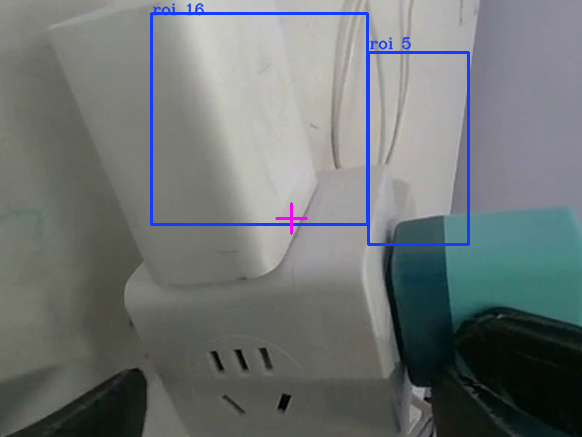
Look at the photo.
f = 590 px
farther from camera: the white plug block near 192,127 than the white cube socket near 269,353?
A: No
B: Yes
A
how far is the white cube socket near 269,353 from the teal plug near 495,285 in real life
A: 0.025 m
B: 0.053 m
B
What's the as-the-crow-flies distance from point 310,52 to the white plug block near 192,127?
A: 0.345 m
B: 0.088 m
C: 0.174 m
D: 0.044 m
C
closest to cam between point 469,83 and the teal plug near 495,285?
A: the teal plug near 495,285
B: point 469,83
A
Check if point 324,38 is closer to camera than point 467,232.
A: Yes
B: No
B
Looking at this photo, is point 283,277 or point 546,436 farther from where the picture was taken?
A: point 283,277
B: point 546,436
A
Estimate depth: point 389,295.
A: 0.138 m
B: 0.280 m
A
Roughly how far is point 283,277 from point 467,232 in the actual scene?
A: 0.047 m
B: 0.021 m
A
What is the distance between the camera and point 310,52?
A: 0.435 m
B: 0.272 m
B
